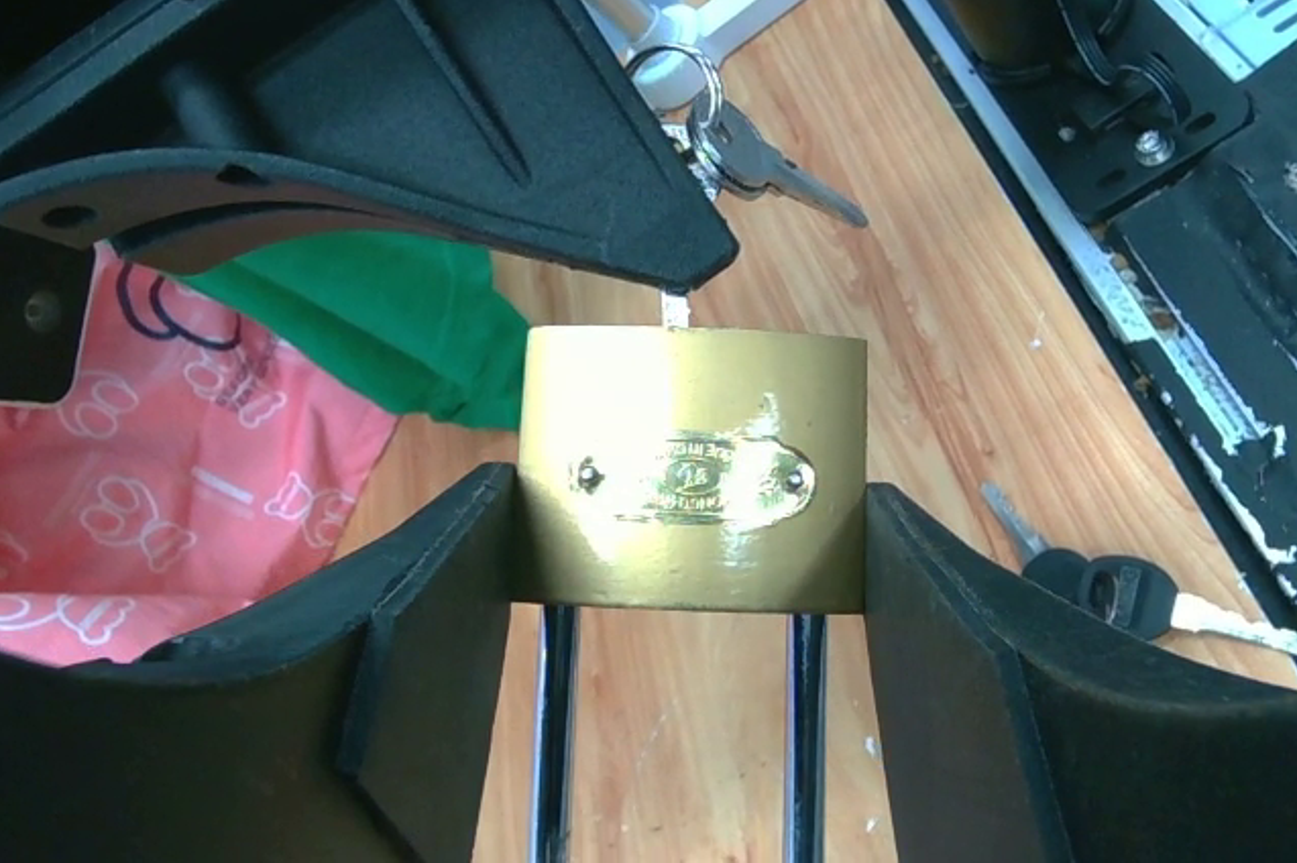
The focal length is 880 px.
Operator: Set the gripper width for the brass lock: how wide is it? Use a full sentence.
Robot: To grasp the brass lock, the gripper must open about 55 mm.
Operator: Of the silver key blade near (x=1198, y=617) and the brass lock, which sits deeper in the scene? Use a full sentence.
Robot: From the camera's viewpoint, the farther of the silver key blade near (x=1198, y=617) and the brass lock is the silver key blade.
